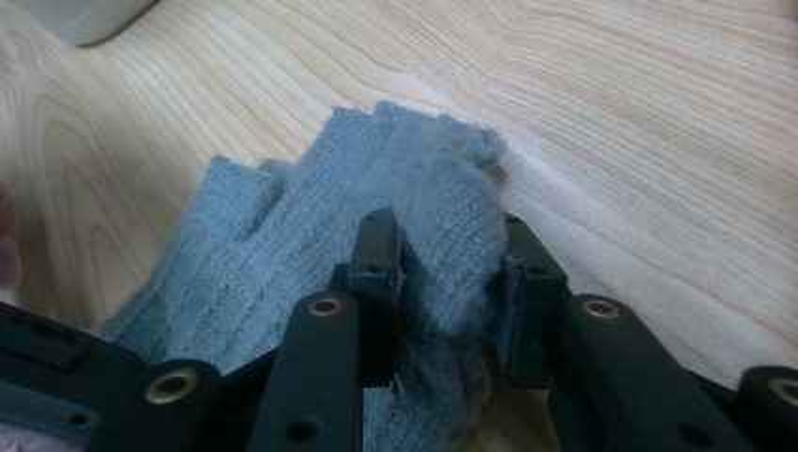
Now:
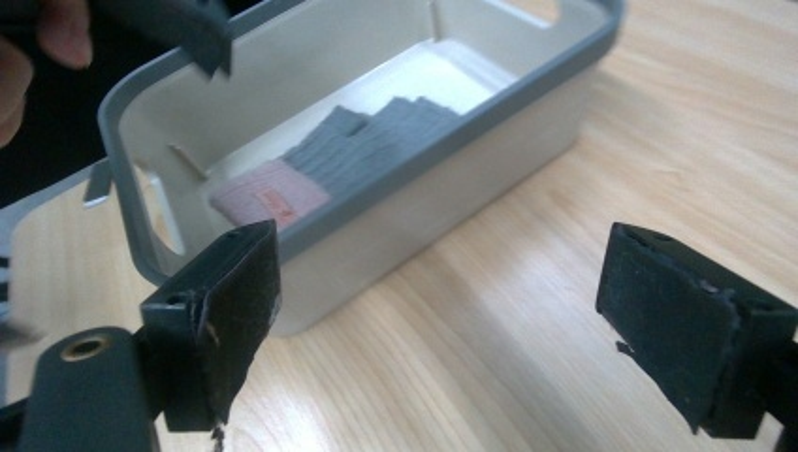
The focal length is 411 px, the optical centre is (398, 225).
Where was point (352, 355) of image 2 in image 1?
[158, 36]
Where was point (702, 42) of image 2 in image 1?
out of view
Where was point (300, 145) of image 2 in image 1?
out of view
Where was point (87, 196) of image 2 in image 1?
out of view
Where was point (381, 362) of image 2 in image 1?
[182, 32]
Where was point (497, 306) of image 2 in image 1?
out of view
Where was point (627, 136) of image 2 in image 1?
out of view
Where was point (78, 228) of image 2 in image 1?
out of view
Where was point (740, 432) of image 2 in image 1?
on the gripper
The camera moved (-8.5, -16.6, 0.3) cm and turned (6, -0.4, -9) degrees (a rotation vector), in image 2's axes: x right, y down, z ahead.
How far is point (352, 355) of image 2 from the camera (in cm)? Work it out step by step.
In image 1: (158, 36)
Lens distortion: small
Corrected for the turn = (158, 36) rotated by (-6, 0.4, 9) degrees = (200, 54)
Shift in y = 54 - 355 = -301 px
Pixels from centre = 54 - 225 = -171 px
Depth = (focal length * move down - pixels from centre * move ahead) / shift = (411 * (-16.6) - (-171) * 0.3) / (-301) = (-6822.6 - (-51.3)) / (-301) = -6771.3 / (-301) = 22.5 cm
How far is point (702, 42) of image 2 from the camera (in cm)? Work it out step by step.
In image 1: out of view, so can't triangulate
Depth by eye: about 29.7 cm
